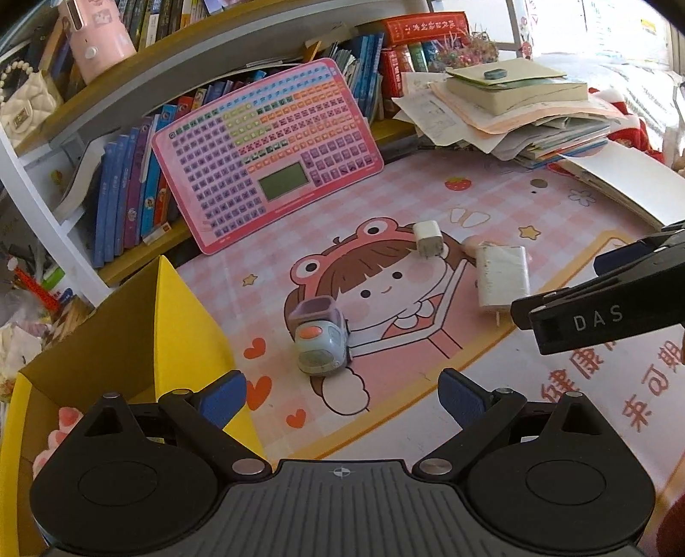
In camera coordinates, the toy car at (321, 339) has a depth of 0.235 m.
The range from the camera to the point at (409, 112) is 0.447 m.
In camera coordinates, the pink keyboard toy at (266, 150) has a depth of 0.432 m.
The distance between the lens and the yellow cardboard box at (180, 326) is 0.205 m.
